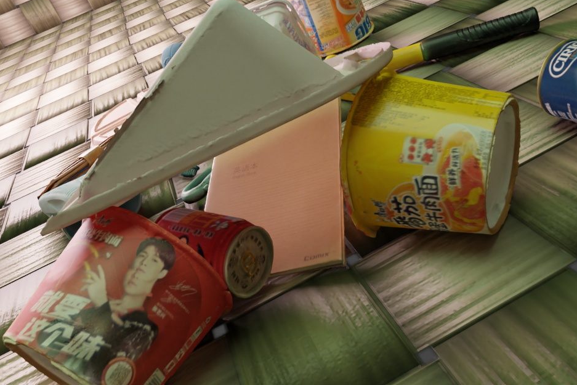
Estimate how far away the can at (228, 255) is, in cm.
48.4
